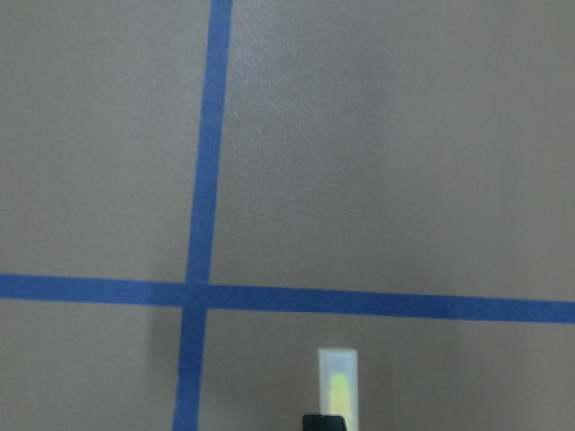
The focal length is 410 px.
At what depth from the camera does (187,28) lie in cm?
19.8

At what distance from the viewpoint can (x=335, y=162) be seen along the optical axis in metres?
0.193

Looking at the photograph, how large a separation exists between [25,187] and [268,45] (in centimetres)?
12.7

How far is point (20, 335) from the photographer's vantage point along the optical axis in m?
0.168

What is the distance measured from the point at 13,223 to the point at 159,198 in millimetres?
61

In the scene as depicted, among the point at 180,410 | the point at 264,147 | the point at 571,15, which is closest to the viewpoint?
the point at 180,410

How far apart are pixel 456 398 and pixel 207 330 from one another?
112 mm

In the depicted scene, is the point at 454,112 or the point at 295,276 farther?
the point at 454,112

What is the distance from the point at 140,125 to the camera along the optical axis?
18.8 cm

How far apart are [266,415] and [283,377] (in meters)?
0.016

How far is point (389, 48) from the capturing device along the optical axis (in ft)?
0.676

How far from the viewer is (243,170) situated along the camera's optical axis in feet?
0.619

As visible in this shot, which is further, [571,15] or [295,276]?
[571,15]

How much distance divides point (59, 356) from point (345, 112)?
163 millimetres

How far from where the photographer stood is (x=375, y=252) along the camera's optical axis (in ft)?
0.615

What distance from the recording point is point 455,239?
19.2cm

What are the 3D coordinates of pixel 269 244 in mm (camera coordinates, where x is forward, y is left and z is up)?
(184, 8, -14)

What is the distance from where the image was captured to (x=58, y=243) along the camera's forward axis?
176mm

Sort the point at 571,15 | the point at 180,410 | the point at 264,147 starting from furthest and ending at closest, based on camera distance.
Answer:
1. the point at 571,15
2. the point at 264,147
3. the point at 180,410

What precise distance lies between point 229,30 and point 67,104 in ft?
0.270

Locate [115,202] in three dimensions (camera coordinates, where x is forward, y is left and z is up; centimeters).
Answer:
(18.1, 7.5, 0.5)

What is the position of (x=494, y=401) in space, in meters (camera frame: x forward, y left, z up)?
(0.181, -0.090, -0.082)
